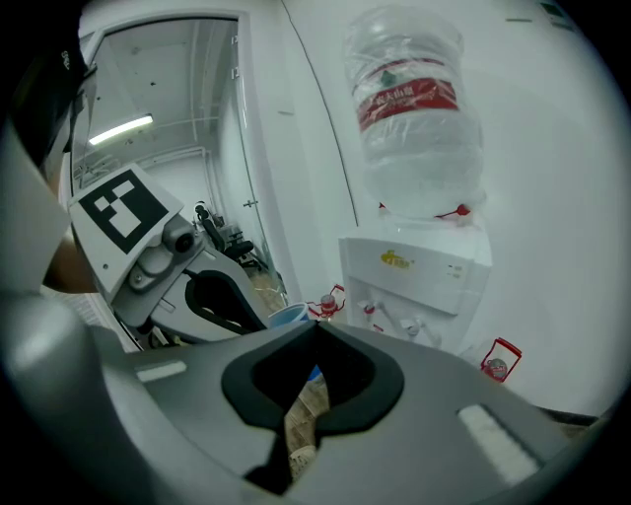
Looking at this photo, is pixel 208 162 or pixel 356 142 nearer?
pixel 356 142

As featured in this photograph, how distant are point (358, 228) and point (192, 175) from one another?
179.33 inches

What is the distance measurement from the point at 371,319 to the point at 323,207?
0.563 m

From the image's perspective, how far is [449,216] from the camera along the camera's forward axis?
229 mm

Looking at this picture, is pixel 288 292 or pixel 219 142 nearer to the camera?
pixel 288 292

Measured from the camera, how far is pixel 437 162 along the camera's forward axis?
180mm

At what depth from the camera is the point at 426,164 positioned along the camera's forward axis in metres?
0.191

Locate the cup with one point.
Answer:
[291, 317]

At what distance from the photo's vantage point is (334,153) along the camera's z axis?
1.867 feet

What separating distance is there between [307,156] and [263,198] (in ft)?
1.054

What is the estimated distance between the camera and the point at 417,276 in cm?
22.0

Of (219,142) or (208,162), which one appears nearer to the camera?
(219,142)

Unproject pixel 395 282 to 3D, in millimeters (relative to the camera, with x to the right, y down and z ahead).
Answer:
(146, 61, 259)

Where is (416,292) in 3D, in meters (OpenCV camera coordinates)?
(0.172, 0.075, 0.229)

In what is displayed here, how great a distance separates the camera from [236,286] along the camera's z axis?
0.442ft

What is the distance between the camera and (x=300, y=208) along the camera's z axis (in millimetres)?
772

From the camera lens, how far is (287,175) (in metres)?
0.697

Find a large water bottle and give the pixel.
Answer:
[419,109]

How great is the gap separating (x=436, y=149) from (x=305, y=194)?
0.664 metres
